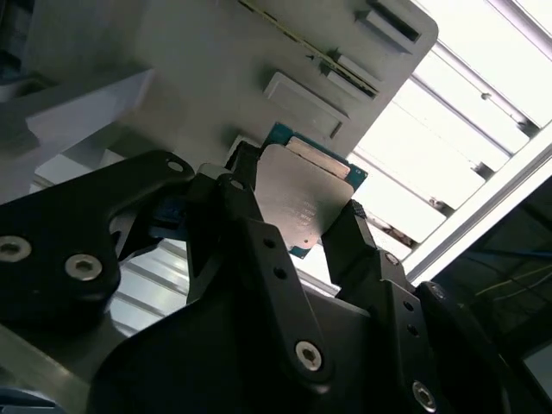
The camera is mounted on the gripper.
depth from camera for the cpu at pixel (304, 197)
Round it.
15 cm
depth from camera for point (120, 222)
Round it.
9 cm
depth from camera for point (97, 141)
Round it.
24 cm
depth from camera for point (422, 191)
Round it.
26 cm
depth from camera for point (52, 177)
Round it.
26 cm
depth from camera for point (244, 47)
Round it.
21 cm
